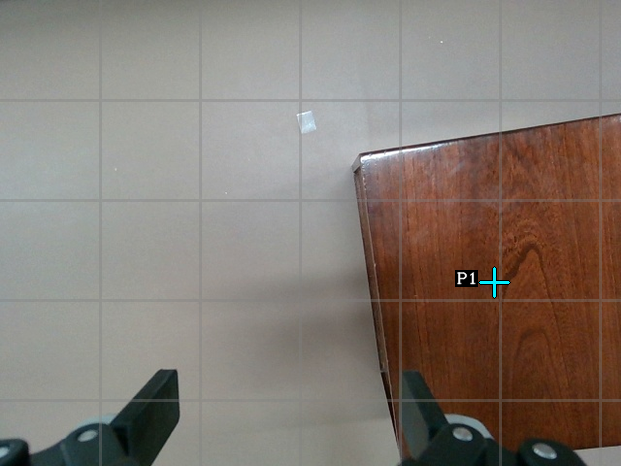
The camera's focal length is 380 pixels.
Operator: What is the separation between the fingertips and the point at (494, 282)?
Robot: Roughly 28.8 cm.
